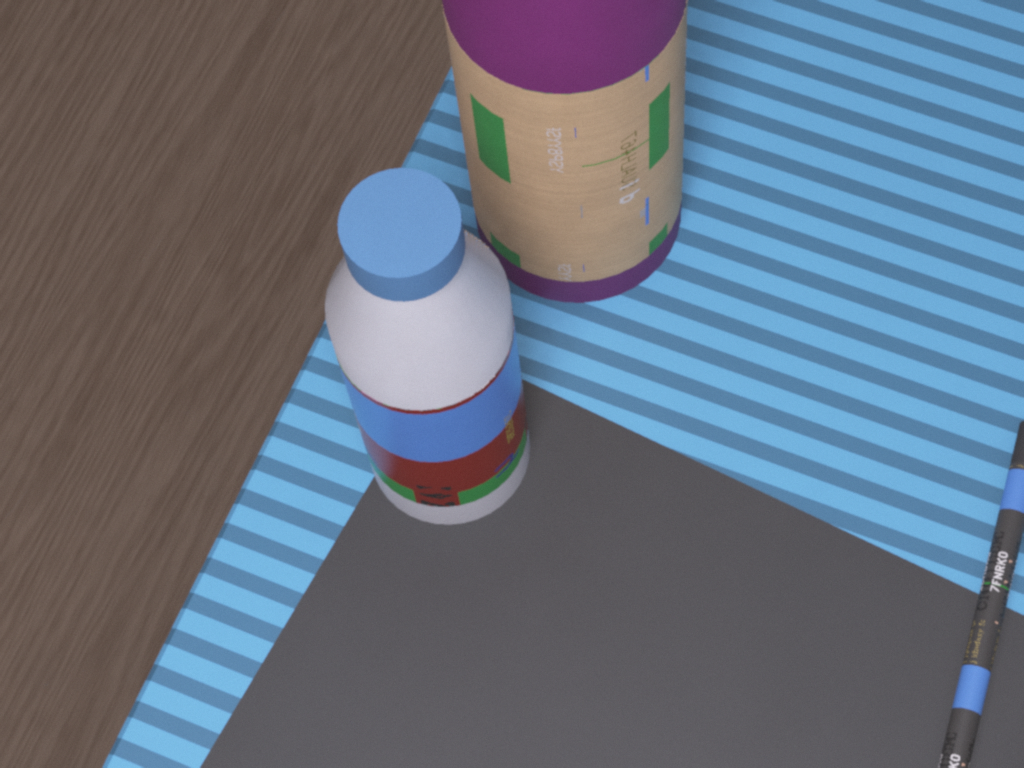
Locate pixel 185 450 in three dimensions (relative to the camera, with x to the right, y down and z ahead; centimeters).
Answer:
(-25.2, 5.1, 166.1)

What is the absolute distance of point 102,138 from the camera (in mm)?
1779

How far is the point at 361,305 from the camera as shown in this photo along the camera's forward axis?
538mm

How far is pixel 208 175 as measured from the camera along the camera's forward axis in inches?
69.24

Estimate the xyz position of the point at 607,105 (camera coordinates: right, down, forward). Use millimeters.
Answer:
(25, -73, 567)

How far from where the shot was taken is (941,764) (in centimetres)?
59.9

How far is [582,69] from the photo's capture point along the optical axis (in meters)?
0.549

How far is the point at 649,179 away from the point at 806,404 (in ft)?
0.293

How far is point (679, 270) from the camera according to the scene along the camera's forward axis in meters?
0.674

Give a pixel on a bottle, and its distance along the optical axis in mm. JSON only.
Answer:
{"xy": [427, 350], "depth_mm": 542}

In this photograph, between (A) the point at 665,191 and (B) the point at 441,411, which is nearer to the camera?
(B) the point at 441,411

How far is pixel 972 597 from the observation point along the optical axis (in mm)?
625

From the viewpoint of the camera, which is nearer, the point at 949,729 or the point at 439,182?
the point at 439,182

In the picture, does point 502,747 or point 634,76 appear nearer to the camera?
point 634,76

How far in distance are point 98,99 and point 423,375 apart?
1.308m

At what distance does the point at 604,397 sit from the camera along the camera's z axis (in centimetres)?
65.8

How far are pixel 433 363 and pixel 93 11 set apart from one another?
1.364 meters

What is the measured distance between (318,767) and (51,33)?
4.322 feet
